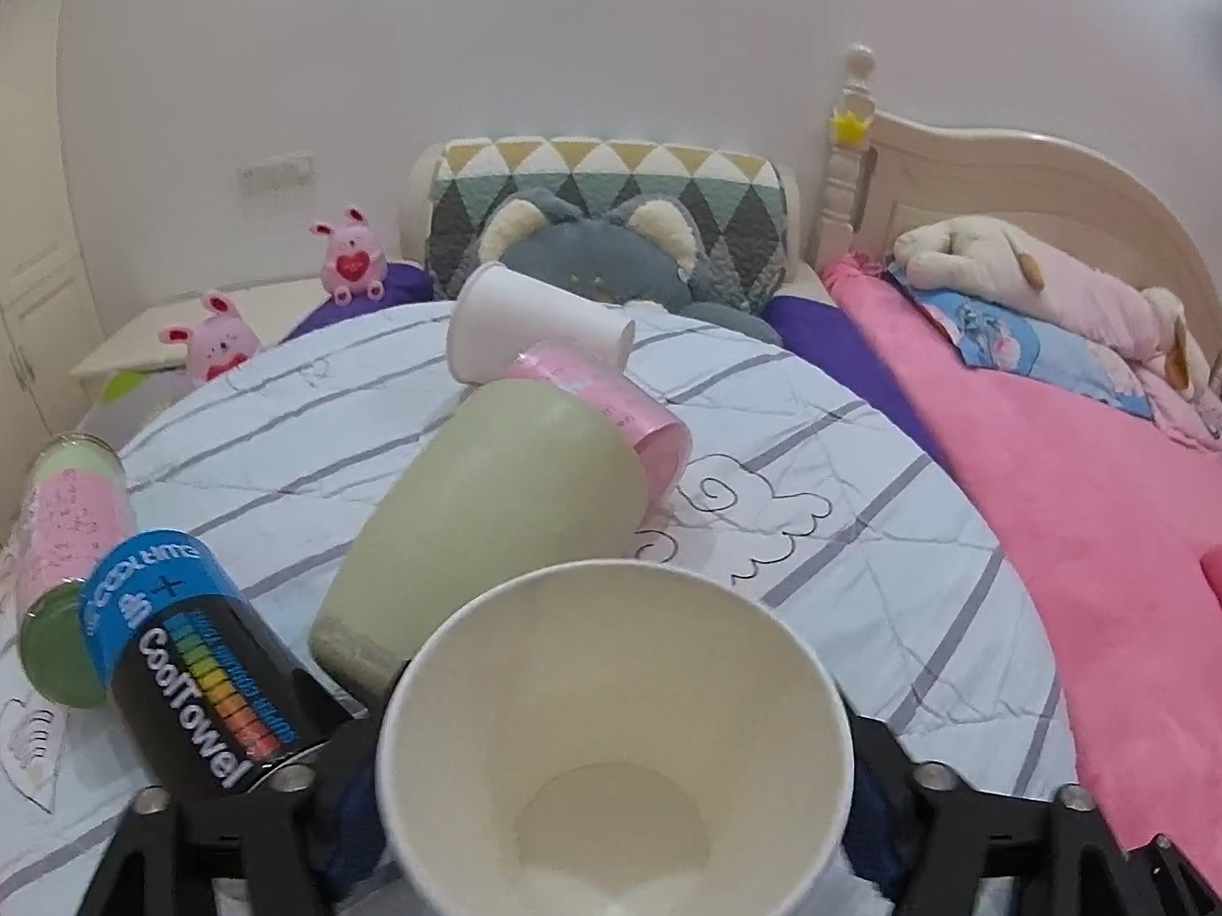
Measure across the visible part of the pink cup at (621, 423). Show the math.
Actual span ≈ 7.8 cm
Endpoints: (533, 346), (679, 473)
Span in the image = sqrt((679 - 533)^2 + (473 - 346)^2) = 194 px
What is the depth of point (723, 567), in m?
0.21
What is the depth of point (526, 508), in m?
0.14
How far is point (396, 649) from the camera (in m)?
0.12
